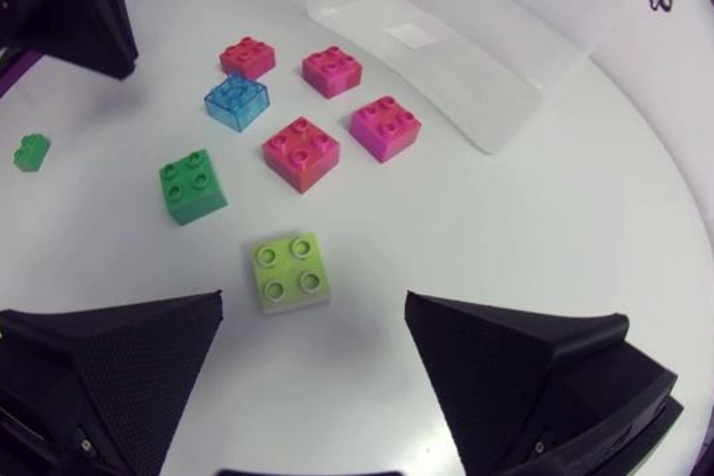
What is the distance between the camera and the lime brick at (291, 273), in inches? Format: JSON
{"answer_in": 5.3}

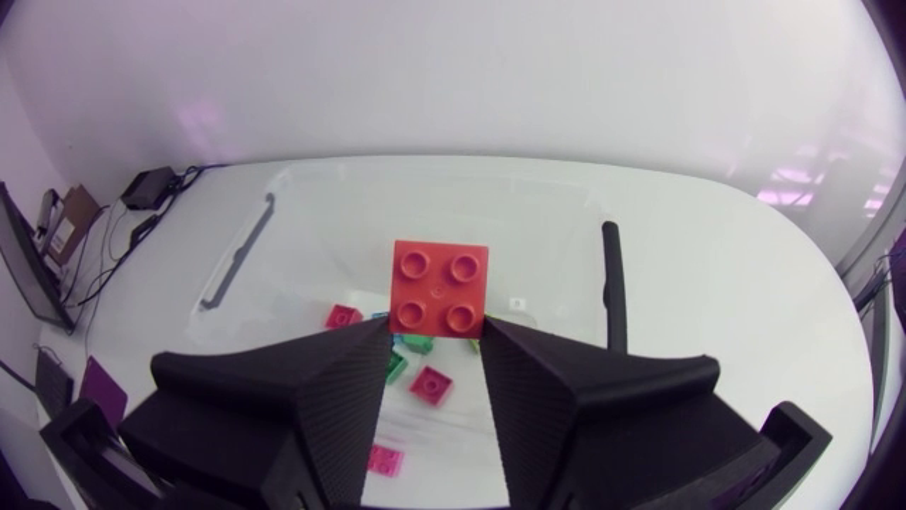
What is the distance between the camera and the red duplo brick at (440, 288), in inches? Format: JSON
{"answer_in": 4.0}

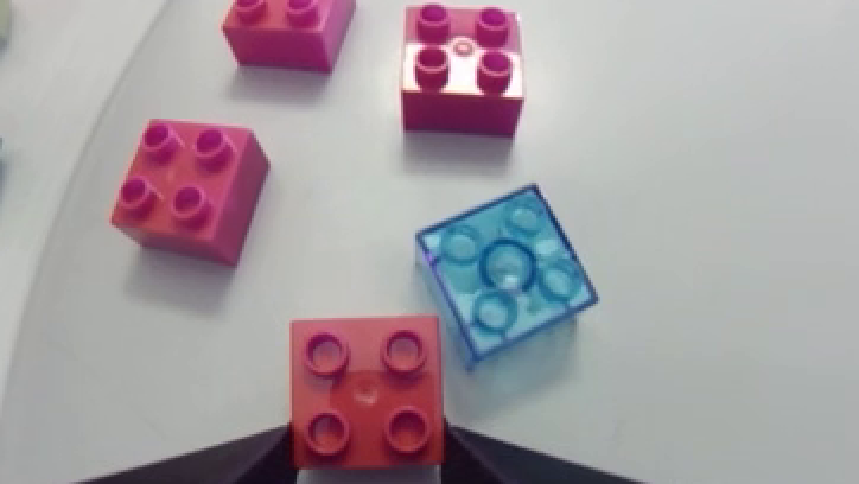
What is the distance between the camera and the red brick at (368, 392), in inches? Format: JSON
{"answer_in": 4.2}

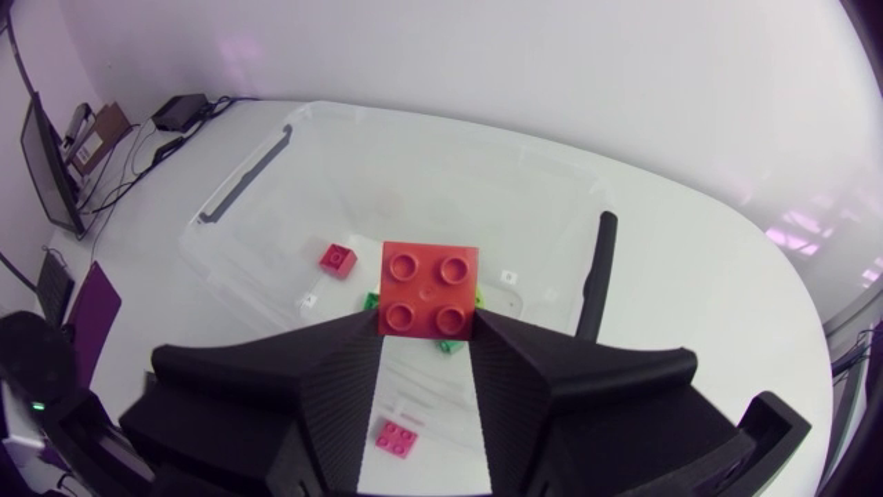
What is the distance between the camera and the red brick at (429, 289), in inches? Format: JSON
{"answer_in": 4.0}

